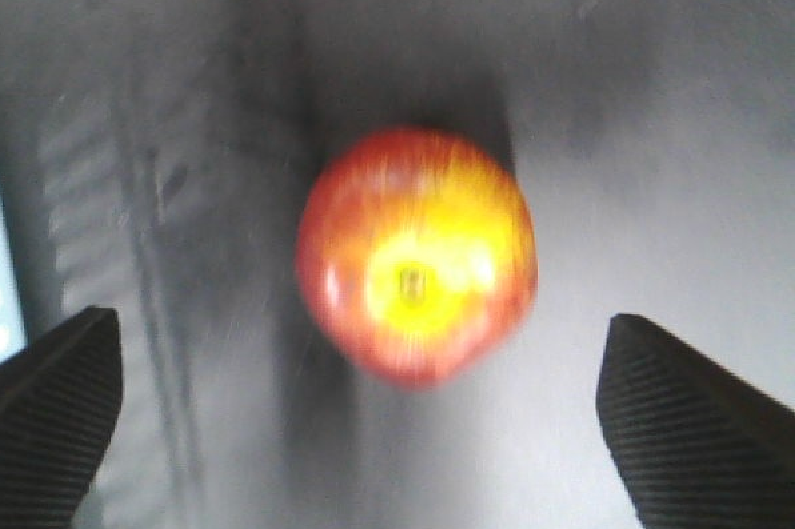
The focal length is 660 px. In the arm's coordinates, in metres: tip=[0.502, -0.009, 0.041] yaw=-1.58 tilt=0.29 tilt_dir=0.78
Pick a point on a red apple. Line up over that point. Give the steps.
Red apple: at (416, 263)
Spot straight below the gripper: (405, 269)
Gap right in the picture ~ 0.003 m
Gap up in the picture ~ 0.002 m
Picture right, in the arm's axes = (cos(yaw), sin(yaw)) = (cos(-1.58), sin(-1.58)) = (-0.009, -1.000)
Picture up, in the arm's axes = (-sin(yaw), cos(yaw)) = (1.000, -0.009)
Move = gap right * picture right + gap up * picture up = 0.003 * (-0.009, -1.000) + 0.002 * (1.000, -0.009) = (0.002, -0.003) m
Target = tip + move = (0.502, -0.009) + (0.002, -0.003) = (0.504, -0.012) m
Length of the move = sqrt(0.002**2 + (-0.003)**2) = 0.004 m
Lined up to begin with (within 0.02 m)? 0.004 < 0.02, so yes
